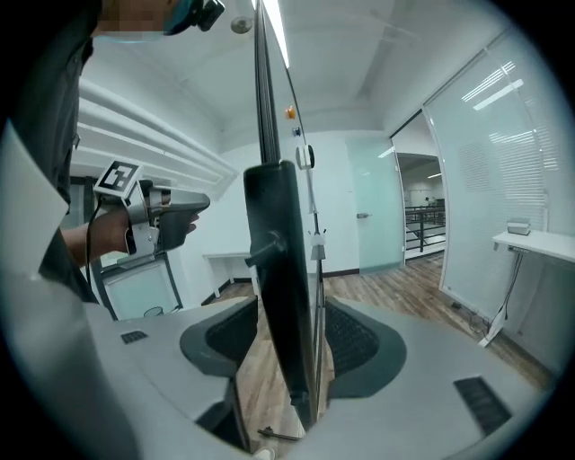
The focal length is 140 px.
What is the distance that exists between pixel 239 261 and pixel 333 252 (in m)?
1.710

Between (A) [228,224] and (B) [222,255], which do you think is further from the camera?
(A) [228,224]

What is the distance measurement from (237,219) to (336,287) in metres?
1.979

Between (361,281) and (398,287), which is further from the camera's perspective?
(361,281)

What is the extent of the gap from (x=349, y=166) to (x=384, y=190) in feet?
2.374

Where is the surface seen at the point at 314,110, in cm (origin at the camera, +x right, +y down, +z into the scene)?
(48.4, -223.2, 200.3)

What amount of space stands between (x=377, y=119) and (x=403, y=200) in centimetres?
161.9

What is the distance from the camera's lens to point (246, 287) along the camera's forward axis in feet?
7.524

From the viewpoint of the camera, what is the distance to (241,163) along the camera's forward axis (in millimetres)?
2206

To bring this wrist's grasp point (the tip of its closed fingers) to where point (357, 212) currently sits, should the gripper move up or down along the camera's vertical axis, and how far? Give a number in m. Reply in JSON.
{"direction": "up", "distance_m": 0.345}

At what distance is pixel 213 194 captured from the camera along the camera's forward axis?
223.7 centimetres

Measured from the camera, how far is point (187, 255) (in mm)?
1575

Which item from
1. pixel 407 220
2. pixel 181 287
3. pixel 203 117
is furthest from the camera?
pixel 407 220

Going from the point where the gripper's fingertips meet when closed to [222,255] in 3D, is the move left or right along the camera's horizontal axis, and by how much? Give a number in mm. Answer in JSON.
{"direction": "left", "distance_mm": 924}

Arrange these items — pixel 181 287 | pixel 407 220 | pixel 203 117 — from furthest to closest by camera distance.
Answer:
pixel 407 220, pixel 203 117, pixel 181 287

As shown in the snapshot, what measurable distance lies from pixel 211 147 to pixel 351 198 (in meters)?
2.574

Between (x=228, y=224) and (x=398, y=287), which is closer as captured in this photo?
(x=398, y=287)

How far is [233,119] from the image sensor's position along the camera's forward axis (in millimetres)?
2193

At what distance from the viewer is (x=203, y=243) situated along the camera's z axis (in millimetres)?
1914

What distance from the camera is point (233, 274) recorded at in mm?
2499

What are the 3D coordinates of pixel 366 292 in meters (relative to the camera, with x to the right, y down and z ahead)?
(1.063, 0.851, 1.627)

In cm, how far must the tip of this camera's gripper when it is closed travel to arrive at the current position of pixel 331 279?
231.7

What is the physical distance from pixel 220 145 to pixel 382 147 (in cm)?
298.6

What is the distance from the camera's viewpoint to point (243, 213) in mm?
2289

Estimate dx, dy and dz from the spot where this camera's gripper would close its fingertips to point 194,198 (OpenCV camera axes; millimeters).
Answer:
(-160, -111, 104)

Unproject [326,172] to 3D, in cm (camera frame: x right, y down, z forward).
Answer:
(60.8, -92.6, 204.3)

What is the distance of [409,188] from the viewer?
2011 millimetres
